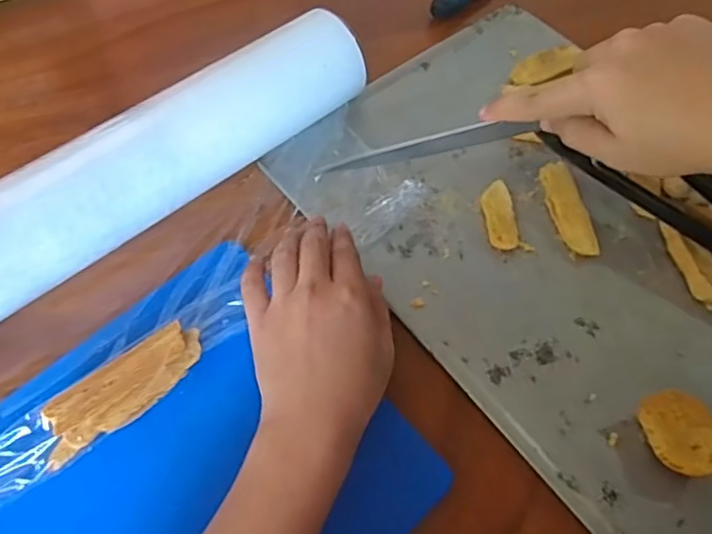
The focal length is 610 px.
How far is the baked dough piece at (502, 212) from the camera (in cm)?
49.7
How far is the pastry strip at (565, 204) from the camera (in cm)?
50.1
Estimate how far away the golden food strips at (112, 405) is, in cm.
39.5
